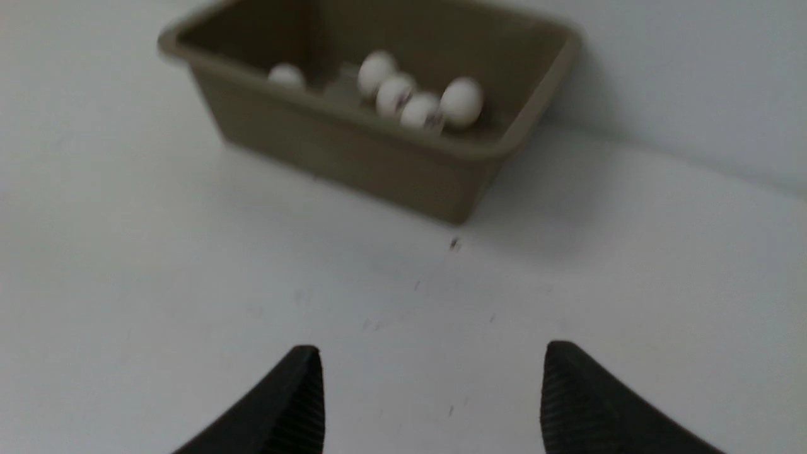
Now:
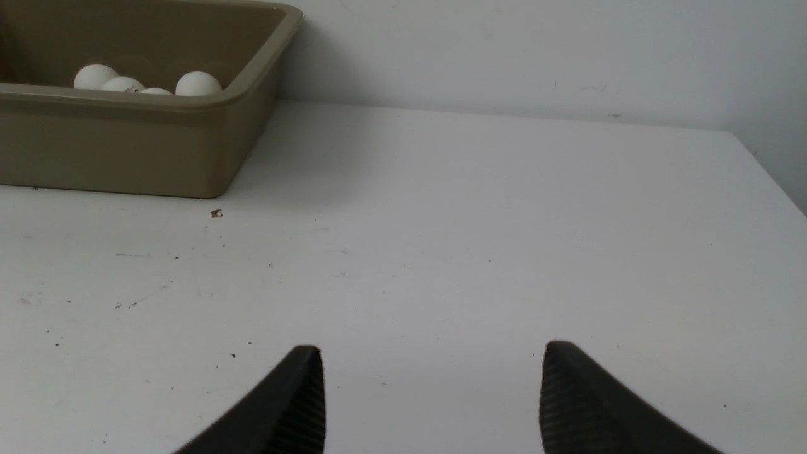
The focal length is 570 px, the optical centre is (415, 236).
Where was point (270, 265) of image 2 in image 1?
[498, 311]
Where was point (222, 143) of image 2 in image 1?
[481, 186]
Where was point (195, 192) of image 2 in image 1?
[444, 218]
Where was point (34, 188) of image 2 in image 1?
[316, 180]
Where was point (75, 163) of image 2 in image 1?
[356, 173]
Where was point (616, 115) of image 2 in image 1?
out of view
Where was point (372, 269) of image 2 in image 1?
[593, 343]
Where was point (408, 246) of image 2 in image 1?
[633, 326]
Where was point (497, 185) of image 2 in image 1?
[741, 276]
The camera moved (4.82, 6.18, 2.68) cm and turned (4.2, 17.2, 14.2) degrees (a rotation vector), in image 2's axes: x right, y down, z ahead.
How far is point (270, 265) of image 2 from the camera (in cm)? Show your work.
In image 1: (498, 311)
Lens distortion: small
With the camera's turn undone = (498, 311) rotated by (-4.2, -17.2, -14.2) degrees = (349, 352)
Parallax in y = 352 - 265 = 87 px
Pixels from centre = 352 - 236 = 116 px
Depth = (focal length × move down - pixels from centre × move ahead) / parallax = (570 × 6.18 - 116 × 2.68) / 87 = (3522.6 - 310.88) / 87 = 3211.72 / 87 = 36.9 cm
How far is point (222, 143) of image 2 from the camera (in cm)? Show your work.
In image 1: (481, 186)
Lens distortion: small
With the camera's turn undone = (481, 186) rotated by (-4.2, -17.2, -14.2) degrees = (301, 234)
Parallax in y = 234 - 143 = 91 px
Pixels from centre = 234 - 236 = -2 px
Depth = (focal length × move down - pixels from centre × move ahead) / parallax = (570 × 6.18 - (-2) × 2.68) / 91 = (3522.6 - (-5.36)) / 91 = 3527.96 / 91 = 38.8 cm
